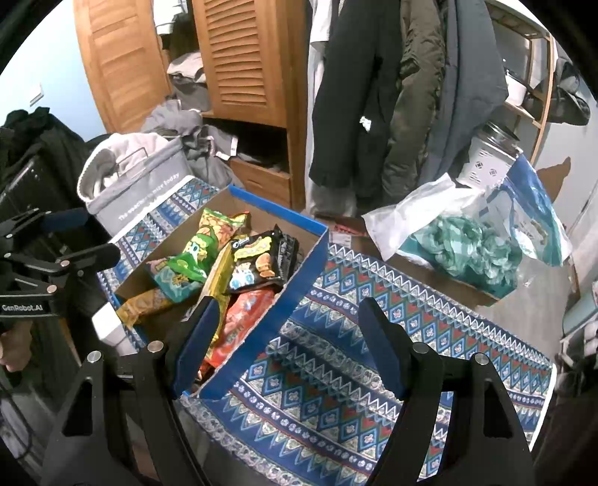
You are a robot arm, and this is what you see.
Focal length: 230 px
depth at the point at (134, 286):
325 mm
camera range to the blue patterned cloth at pixel (355, 358):
314 mm
distance from camera to the point at (299, 89):
624 mm
more distant of the point at (279, 197) / the point at (242, 194):
the point at (279, 197)
